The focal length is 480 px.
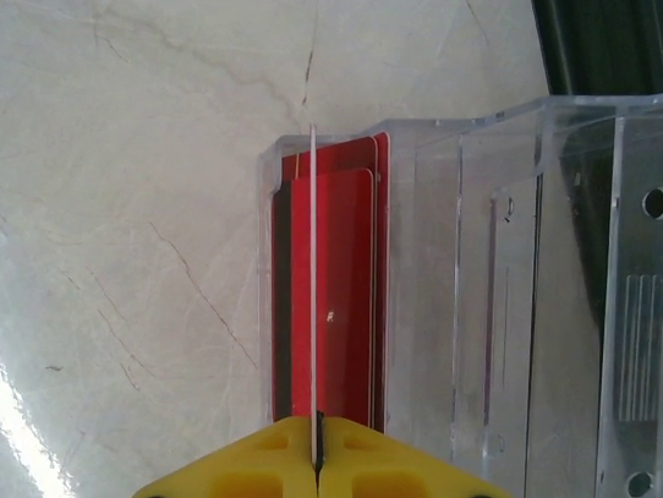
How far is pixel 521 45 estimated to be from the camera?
168mm

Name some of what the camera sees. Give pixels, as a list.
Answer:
- thin card [313,275]
- clear tray [559,130]

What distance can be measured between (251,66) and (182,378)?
0.346ft

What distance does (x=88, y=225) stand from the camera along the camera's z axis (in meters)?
0.152

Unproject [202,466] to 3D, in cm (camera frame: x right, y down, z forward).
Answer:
(-1.9, 3.3, 7.0)

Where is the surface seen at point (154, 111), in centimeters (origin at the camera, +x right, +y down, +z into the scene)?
(-5.7, -4.4, 15.3)

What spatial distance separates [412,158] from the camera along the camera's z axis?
0.539 feet

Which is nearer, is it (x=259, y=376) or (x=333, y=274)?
(x=333, y=274)

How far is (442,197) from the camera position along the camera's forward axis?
6.51 inches

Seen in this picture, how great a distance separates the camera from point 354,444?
0.079 meters

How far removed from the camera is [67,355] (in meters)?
0.153

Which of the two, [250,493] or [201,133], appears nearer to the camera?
[250,493]

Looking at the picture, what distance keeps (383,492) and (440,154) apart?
0.393ft

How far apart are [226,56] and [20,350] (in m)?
0.117

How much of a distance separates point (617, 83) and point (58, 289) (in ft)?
0.600

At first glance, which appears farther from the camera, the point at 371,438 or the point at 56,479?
the point at 56,479

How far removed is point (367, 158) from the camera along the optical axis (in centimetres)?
11.3

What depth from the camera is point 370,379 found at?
0.110m
